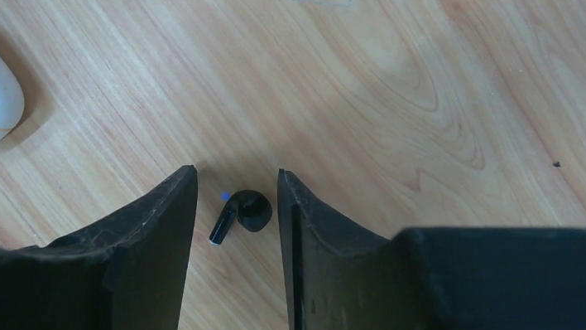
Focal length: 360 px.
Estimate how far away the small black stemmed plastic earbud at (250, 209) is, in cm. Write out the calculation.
Real size ≈ 2.4 cm
Edge pixels: (217, 222), (269, 203)
Size in the image = √((269 - 217)² + (222 - 203)²) = 55 px
Distance from the camera = focal length × real size / size in the image = 360 × 2.4 / 55 = 15.7 cm
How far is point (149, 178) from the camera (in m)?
0.16
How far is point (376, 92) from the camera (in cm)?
14.5
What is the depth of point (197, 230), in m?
0.16
